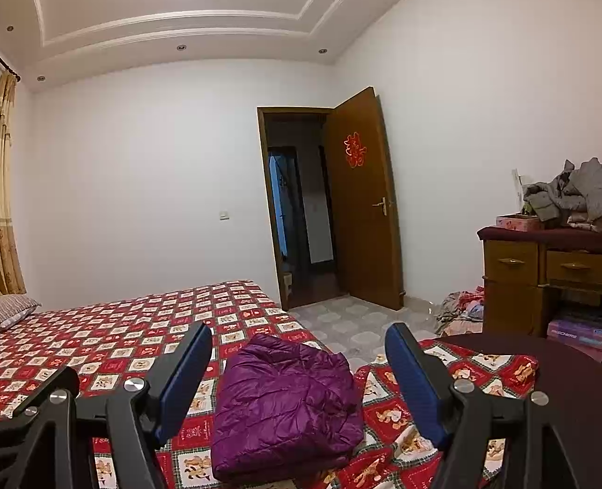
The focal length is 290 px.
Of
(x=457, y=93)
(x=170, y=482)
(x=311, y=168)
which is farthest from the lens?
(x=311, y=168)

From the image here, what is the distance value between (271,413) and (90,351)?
851 mm

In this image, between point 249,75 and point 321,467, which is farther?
point 249,75

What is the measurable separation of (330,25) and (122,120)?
2.34 meters

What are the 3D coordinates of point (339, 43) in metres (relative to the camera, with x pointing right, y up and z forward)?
(0.442, 2.296, 2.704)

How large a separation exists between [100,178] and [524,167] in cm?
337.2

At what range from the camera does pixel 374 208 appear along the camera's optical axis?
2728 millimetres

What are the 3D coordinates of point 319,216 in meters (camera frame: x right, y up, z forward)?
(0.270, 0.400, 4.114)

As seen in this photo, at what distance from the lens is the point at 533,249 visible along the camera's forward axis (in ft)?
2.87

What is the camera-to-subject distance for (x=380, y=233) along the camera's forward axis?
8.888 feet

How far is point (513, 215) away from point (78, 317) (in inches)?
90.40

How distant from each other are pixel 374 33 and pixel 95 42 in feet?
9.12

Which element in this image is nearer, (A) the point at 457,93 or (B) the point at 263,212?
(A) the point at 457,93

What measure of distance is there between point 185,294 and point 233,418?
4.412 ft

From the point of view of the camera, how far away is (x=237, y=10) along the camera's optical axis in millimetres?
2048

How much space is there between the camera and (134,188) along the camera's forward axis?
7.807ft

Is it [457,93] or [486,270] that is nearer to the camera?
[486,270]

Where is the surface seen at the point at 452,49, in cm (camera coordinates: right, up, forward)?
(110.0, 141.8, 152.7)

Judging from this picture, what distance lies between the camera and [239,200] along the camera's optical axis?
2792 mm

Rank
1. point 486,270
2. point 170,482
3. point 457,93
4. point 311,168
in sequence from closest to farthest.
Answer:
point 170,482 → point 486,270 → point 457,93 → point 311,168

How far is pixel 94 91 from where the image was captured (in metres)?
2.14

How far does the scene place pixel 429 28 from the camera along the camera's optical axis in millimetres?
1640

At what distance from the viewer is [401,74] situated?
2096mm
